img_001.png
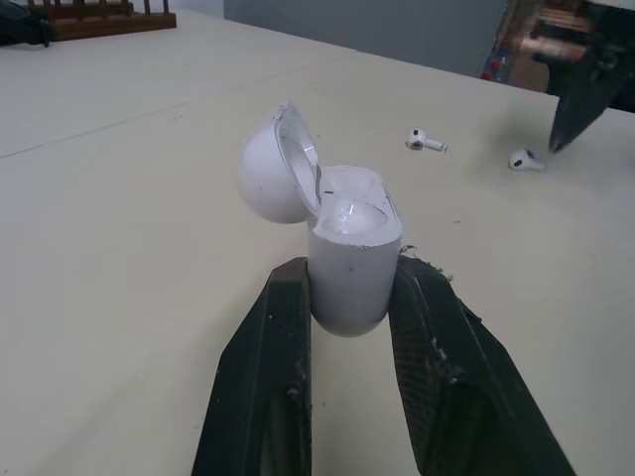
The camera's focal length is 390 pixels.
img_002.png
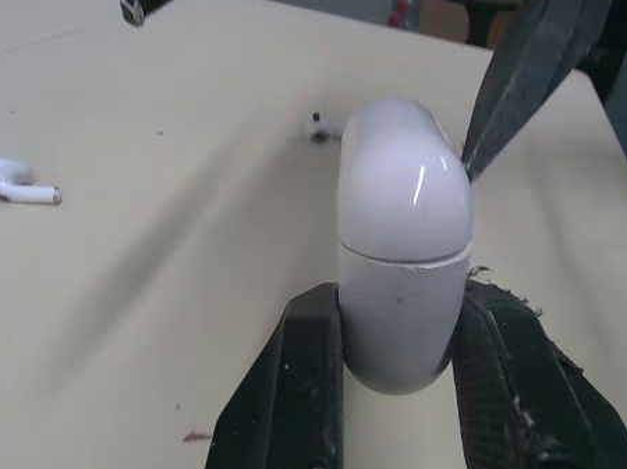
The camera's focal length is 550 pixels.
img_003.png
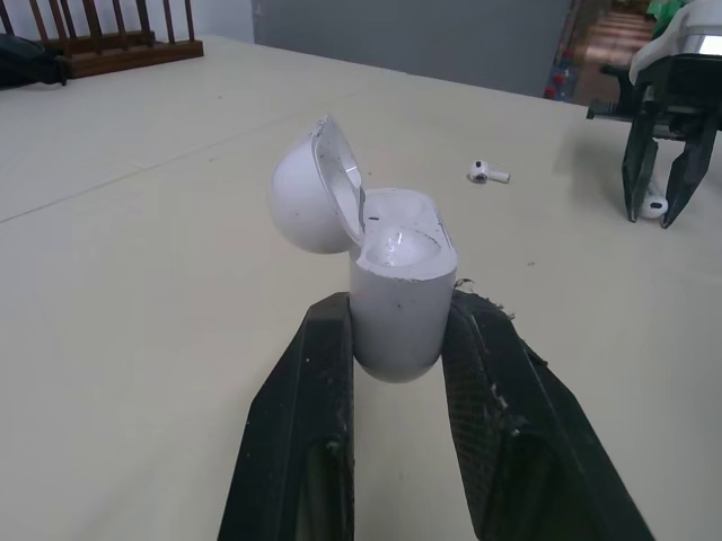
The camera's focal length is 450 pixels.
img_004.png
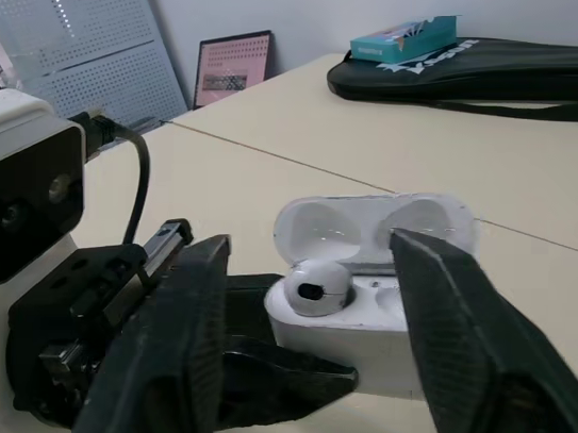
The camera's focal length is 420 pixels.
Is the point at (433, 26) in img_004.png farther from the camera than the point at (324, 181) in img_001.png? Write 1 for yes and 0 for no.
1

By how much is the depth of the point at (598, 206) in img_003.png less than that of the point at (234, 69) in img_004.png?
67.9 cm

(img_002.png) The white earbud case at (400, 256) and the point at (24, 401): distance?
~11.6 cm

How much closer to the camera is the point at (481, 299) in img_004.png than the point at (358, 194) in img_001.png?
2.2 cm

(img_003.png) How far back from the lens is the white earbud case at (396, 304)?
~7.9 cm

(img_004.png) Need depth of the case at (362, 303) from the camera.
~10.9 cm

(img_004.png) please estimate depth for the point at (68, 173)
~13.0 cm

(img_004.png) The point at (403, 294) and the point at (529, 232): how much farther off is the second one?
~20.3 cm

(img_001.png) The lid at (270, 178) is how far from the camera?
~8.1 cm

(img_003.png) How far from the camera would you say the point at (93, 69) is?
~52.0 cm

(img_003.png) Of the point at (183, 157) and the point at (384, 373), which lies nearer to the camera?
The point at (384, 373)

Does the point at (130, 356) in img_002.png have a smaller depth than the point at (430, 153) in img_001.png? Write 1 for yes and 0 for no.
1

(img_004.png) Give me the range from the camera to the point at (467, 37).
~65.9 cm

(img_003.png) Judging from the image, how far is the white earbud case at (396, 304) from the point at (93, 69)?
~60.2 cm

